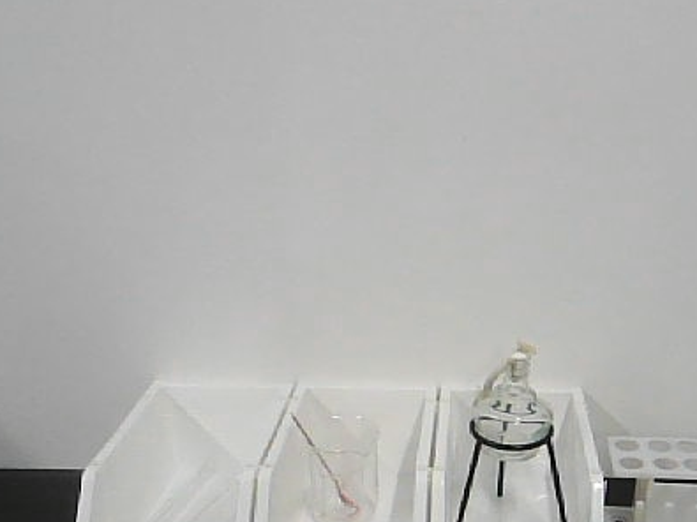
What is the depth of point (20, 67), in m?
0.831
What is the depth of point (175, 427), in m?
0.963
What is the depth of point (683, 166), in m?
0.845
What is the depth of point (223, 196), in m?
0.872
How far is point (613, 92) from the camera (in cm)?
82.0
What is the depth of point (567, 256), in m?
0.882
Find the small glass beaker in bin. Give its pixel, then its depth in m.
(346, 448), 0.965 m
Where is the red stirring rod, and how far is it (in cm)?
(350, 501), 92.1 cm
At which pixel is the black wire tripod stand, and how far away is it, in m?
(547, 443), 0.953 m
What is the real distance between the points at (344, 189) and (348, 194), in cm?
0.6
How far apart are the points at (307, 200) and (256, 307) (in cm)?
13.0
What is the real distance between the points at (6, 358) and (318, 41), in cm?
49.3
